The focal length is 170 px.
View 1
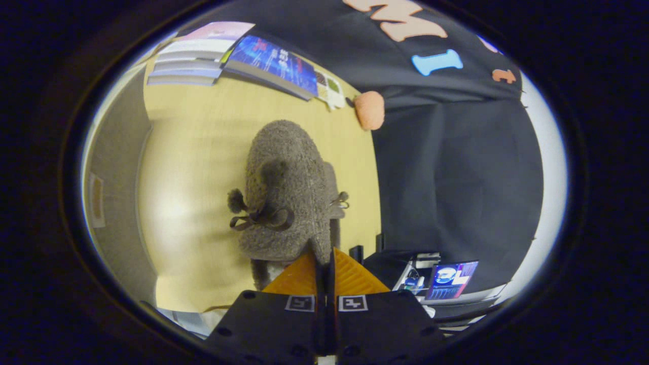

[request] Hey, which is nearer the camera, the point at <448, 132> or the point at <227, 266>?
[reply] point at <227, 266>
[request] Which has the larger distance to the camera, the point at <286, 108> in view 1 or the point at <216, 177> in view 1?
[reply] point at <286, 108> in view 1
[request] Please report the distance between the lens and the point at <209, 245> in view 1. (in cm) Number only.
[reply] 17.6
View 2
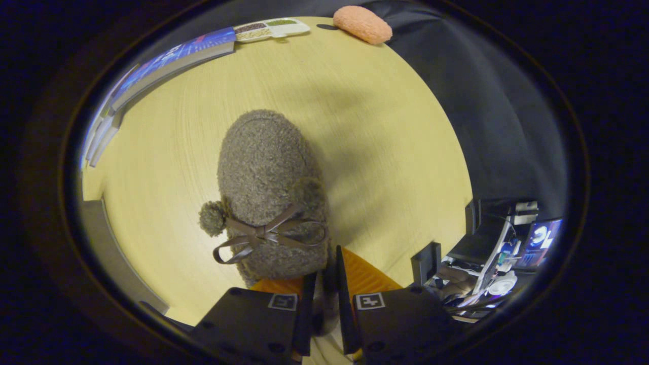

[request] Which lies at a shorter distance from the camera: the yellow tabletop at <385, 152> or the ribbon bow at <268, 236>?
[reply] ribbon bow
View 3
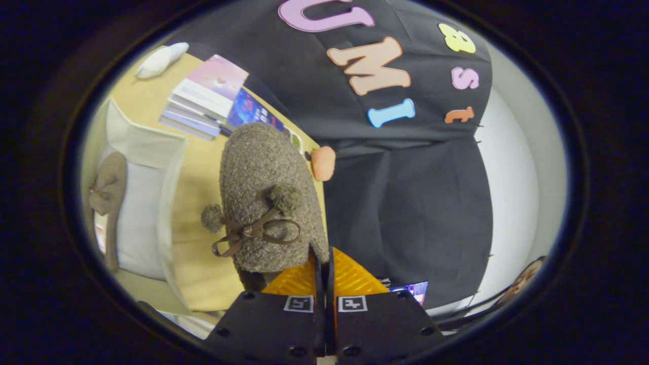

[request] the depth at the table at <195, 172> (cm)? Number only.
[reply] 27.4
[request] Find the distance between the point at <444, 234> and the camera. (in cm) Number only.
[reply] 94.6
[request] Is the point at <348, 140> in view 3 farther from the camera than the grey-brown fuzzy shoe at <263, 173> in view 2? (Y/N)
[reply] Y
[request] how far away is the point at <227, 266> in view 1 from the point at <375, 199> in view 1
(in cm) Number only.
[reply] 52.8
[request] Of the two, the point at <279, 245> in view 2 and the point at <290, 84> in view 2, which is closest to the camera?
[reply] point at <279, 245> in view 2
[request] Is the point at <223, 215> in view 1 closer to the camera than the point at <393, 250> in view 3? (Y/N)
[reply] Y
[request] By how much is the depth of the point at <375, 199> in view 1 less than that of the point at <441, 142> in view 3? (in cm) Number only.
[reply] 45.4
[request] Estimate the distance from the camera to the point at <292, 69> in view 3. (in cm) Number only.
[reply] 51.1
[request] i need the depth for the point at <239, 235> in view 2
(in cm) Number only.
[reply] 8.5
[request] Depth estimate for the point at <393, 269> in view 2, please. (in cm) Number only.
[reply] 19.3
